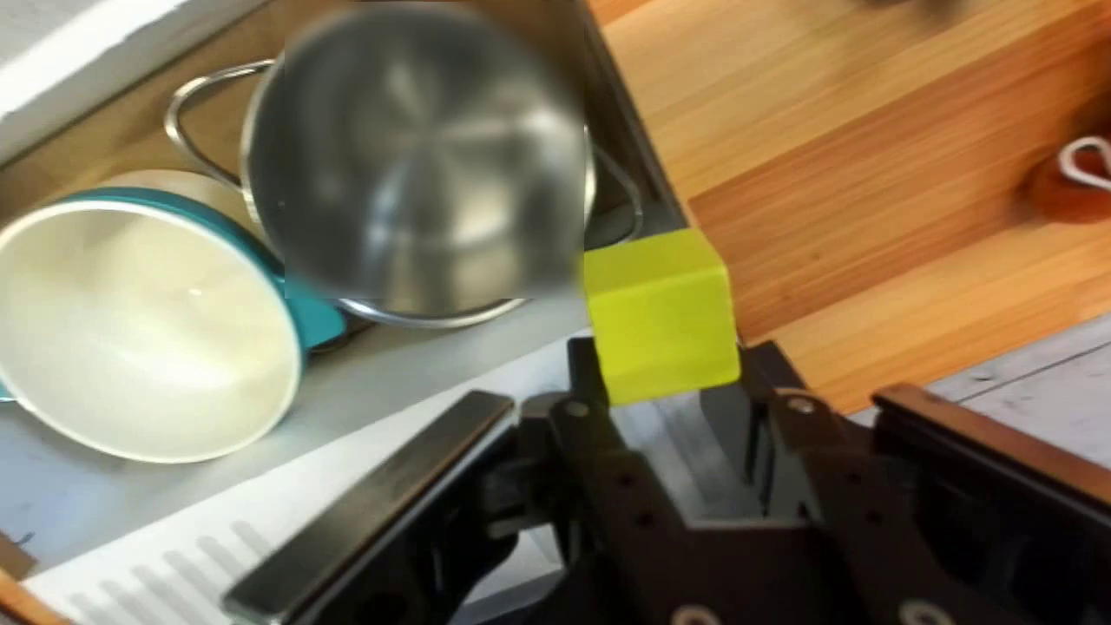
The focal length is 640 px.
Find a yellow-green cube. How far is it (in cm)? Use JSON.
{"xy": [664, 322], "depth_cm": 13.5}
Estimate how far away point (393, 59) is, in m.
0.217
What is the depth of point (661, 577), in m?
0.074
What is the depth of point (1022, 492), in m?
0.101
